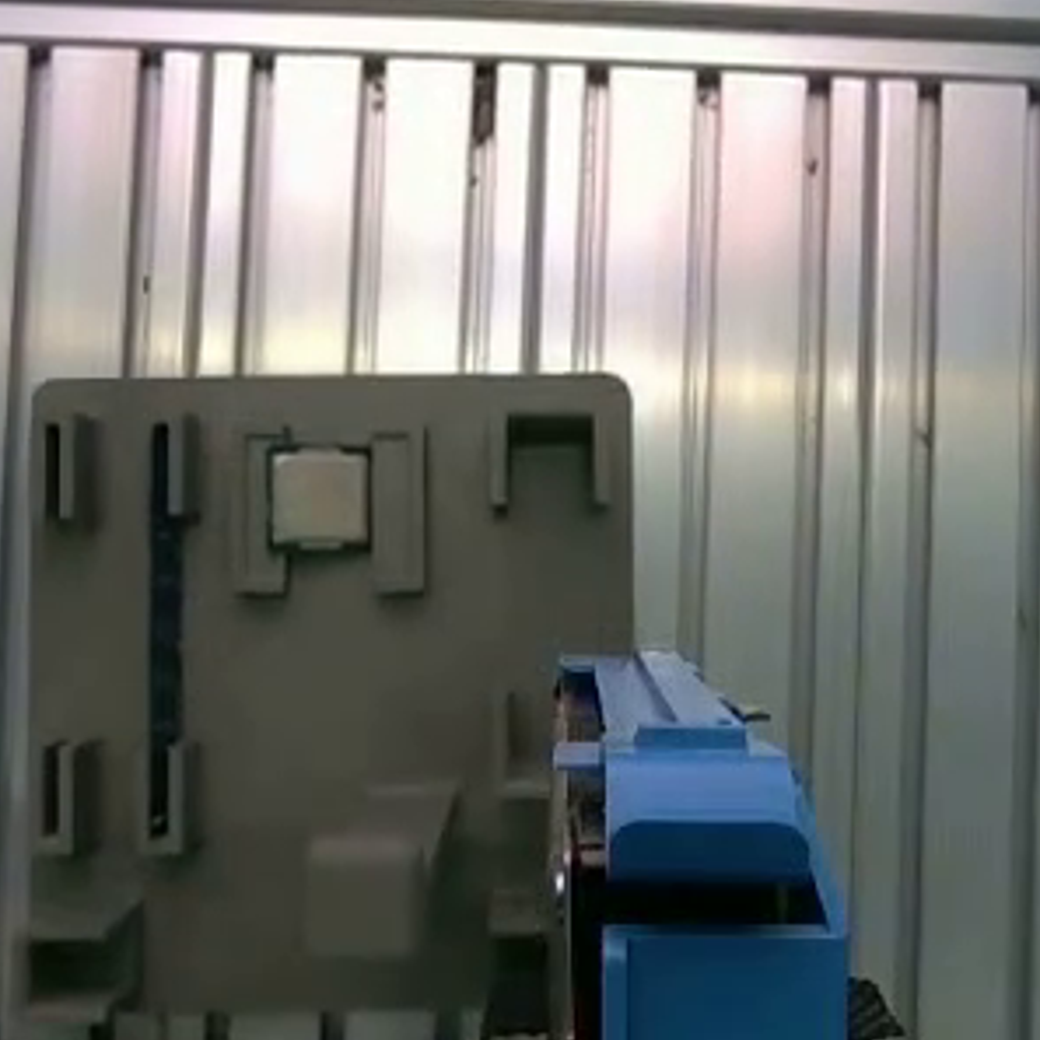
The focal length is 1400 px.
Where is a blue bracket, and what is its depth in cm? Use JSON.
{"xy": [719, 989], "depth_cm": 11.1}
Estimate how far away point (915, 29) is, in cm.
50.5
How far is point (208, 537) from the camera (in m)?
0.479
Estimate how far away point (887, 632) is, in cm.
49.0
